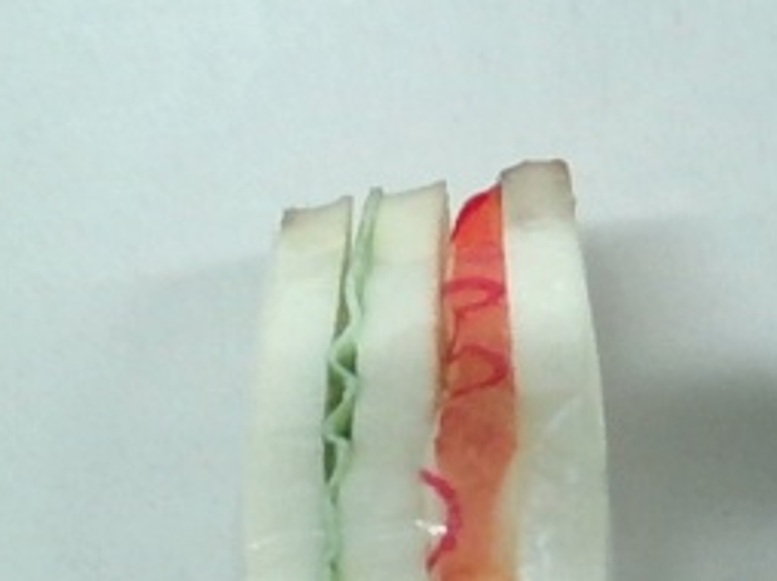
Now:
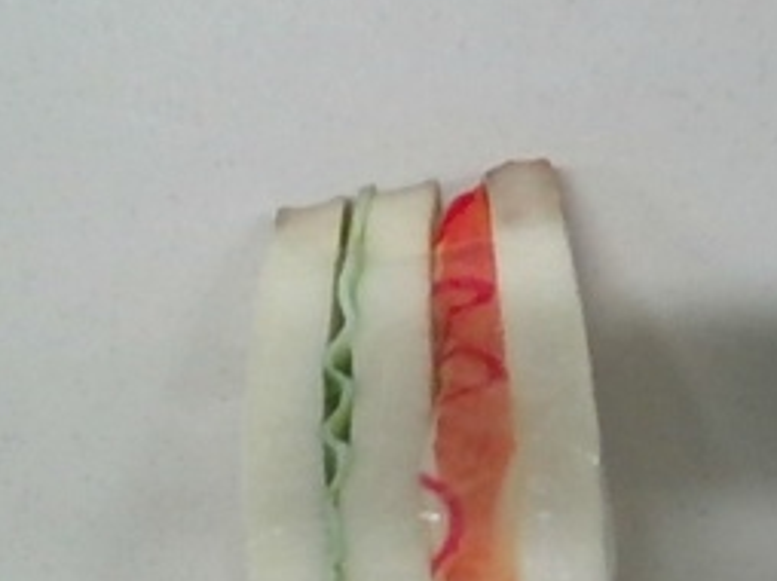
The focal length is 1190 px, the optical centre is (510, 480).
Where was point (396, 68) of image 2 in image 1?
[467, 160]
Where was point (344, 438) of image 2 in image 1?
moved
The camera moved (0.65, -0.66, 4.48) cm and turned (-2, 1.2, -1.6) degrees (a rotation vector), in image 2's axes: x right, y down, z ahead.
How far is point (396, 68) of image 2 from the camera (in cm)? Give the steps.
In image 1: (467, 160)
Lens distortion: small
Corrected for the turn = (467, 160) rotated by (2, -1.2, 1.6) degrees = (451, 113)
Shift in x = 451 − 396 = 55 px
Pixels from centre = 451 − 510 = -59 px
Depth = (focal length × move right − pixels from centre × move ahead) ÷ shift = (1190 × 0.65 − (-59) × 4.48) ÷ 55 = (773.5 − (-264.32)) ÷ 55 = 1037.82 ÷ 55 = 18.9 cm
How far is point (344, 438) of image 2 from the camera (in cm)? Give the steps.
In image 1: it moved, so can't triangulate
Estimated depth ≈ 15.4 cm
